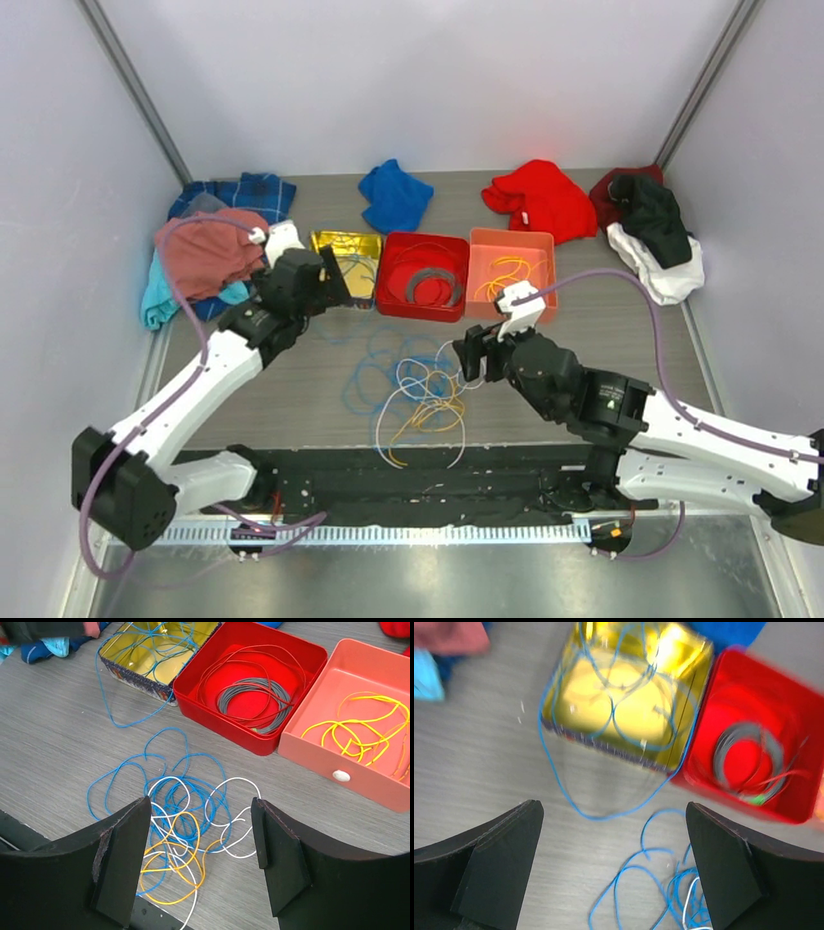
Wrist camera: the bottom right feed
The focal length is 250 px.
In this image, the depth of the point at (527,653) is roughly 31.5 cm.
In this image, the depth of the yellow box at (606,747) is roughly 27.3 cm.
In this image, the depth of the point at (449,850) is roughly 7.5 cm.
In this image, the depth of the point at (776,708) is roughly 38.4 cm.
In this image, the depth of the point at (767,863) is roughly 7.0 cm.
